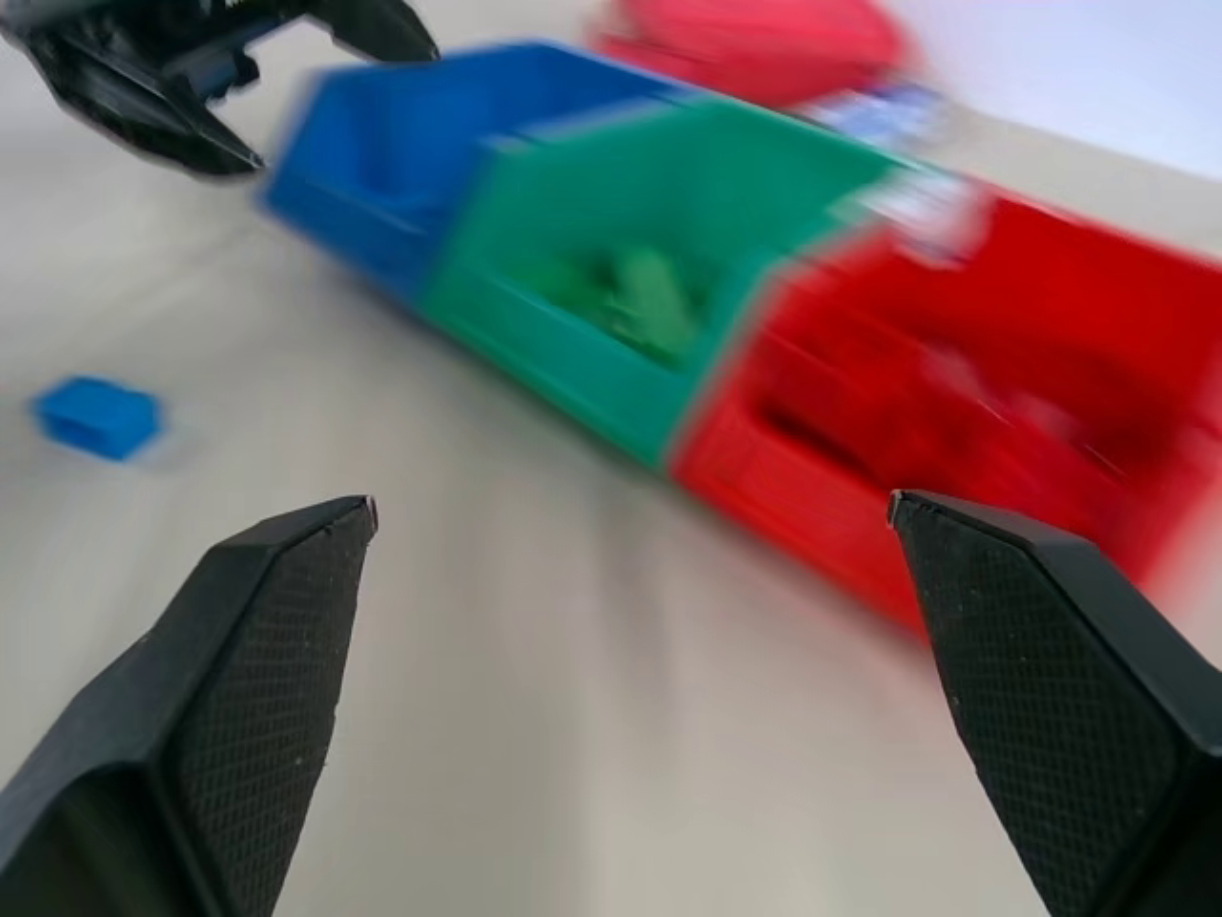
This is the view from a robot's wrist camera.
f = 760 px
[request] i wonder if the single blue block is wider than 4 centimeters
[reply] no
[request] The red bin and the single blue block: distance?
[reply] ~29 centimeters
